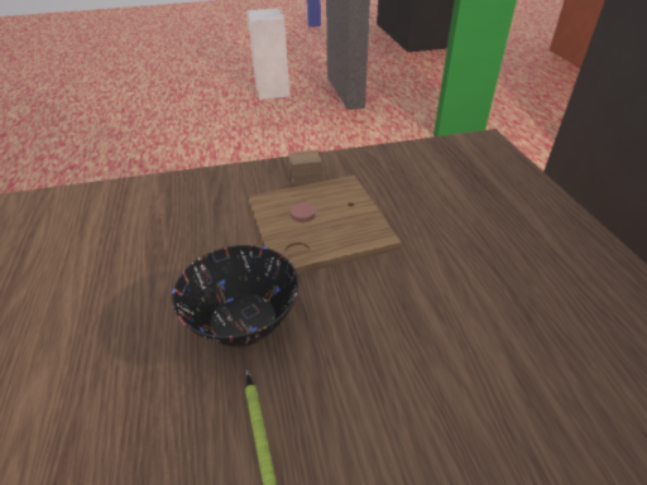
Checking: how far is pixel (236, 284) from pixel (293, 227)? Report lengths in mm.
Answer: 118mm
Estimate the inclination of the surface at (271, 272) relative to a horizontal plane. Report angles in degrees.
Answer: 62 deg
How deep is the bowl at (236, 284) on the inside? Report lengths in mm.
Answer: 50mm
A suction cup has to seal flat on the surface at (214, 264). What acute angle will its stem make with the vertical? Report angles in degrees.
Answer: 66 deg
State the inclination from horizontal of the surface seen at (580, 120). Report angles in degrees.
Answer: 90 deg
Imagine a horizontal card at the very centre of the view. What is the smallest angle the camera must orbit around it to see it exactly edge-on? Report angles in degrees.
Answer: 41 deg
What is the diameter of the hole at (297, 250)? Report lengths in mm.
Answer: 31mm
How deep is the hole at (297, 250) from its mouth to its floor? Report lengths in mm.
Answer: 5mm
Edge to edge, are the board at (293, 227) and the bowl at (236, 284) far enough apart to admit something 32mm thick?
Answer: no
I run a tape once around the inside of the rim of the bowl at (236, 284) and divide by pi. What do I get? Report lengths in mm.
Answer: 122mm
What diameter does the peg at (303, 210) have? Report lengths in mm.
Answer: 34mm
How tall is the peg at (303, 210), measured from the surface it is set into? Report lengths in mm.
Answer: 8mm
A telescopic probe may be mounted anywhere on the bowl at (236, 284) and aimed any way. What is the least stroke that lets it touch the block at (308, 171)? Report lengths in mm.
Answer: 190mm
